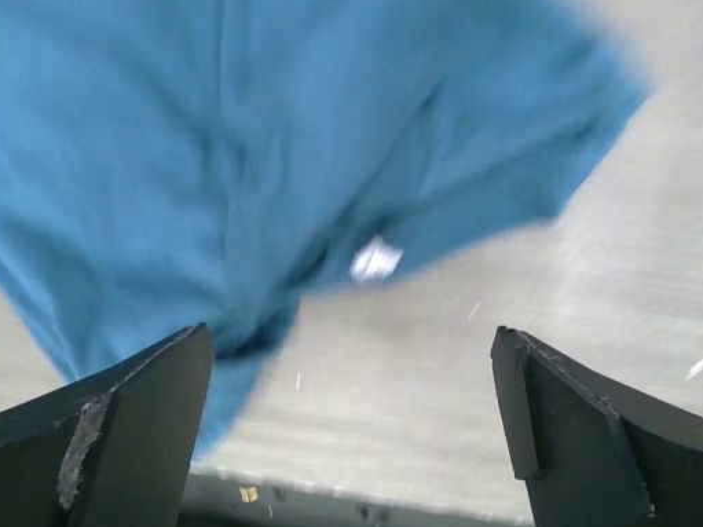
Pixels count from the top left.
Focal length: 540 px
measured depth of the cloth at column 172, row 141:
25 cm
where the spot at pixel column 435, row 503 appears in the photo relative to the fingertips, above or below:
below
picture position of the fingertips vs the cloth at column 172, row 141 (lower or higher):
lower
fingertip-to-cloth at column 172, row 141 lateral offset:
9 cm to the left
